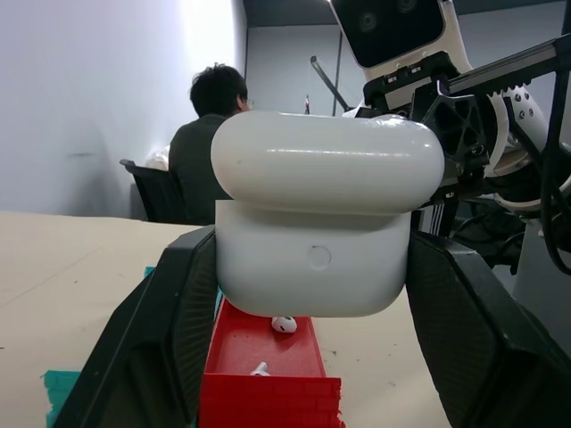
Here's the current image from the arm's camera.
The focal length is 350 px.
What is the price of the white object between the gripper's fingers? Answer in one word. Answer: Unknown
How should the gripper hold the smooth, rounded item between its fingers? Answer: Grip it gently but firmly on both sides so it doesn't slip or get squeezed too hard.
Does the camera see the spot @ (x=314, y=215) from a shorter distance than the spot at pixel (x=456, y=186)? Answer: Yes.
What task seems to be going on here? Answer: A robot gripper seems to be holding a small white case above a table, possibly to put something in or take something out of the red tray below.
